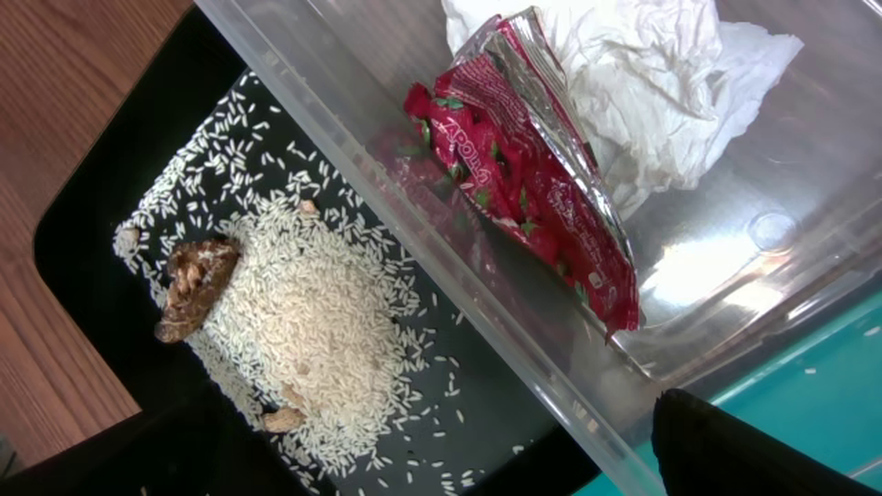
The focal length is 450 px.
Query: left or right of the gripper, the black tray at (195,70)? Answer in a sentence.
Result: Relative to the end effector, the black tray at (195,70) falls on the left.
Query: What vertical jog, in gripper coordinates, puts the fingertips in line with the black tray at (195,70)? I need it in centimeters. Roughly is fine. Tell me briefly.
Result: It's 5 cm up.
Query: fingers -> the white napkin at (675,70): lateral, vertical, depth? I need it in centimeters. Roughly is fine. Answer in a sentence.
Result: My fingers reach the white napkin at (675,70) once I move 9 cm right, 6 cm up and 10 cm forward.
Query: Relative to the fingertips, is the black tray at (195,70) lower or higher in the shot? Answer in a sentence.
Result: In the shot, the black tray at (195,70) appears higher than the fingertips.
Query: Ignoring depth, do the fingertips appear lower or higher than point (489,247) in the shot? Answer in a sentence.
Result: In the shot, the fingertips appear lower than point (489,247).
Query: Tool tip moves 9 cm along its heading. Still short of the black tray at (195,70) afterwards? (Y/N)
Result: Y.
